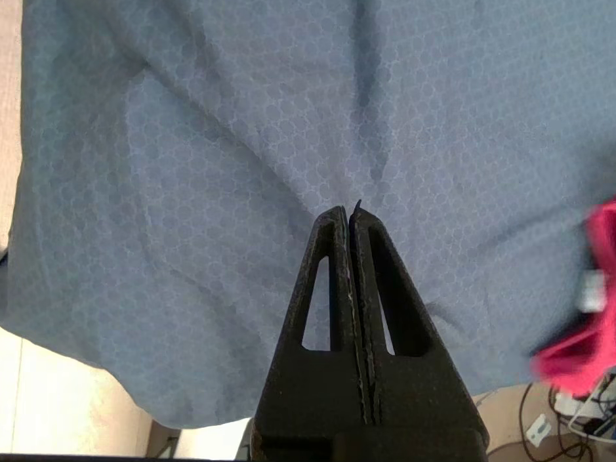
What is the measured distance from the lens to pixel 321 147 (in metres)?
0.187

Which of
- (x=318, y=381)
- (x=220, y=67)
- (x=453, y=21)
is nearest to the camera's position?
(x=318, y=381)

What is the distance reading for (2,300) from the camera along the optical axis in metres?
0.249

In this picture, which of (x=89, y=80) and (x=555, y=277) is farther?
(x=555, y=277)

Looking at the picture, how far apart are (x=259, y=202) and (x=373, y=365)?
0.429 ft

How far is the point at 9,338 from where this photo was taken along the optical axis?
2.177 feet

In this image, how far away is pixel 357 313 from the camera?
0.299 feet

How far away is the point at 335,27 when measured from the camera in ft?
0.630

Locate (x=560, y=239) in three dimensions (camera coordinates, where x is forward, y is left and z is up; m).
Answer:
(0.288, -0.171, -0.006)

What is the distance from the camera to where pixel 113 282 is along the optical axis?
0.203 metres

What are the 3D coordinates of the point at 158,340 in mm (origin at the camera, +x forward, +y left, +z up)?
(218, 77, -56)

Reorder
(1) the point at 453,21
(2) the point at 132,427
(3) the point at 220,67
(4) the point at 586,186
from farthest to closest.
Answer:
(2) the point at 132,427
(4) the point at 586,186
(1) the point at 453,21
(3) the point at 220,67

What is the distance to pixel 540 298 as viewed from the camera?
0.996ft

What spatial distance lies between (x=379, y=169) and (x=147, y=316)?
13.6cm

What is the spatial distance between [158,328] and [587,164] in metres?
0.287

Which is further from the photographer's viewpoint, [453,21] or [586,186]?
[586,186]

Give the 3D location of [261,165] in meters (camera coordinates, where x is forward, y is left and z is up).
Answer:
(0.193, 0.021, 0.029)

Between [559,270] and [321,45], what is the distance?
23.0cm

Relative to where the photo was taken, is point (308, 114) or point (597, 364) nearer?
point (308, 114)

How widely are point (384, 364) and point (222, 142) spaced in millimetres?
137

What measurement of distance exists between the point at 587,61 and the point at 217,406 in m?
0.317

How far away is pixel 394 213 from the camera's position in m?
0.224

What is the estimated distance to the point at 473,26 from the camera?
230 mm
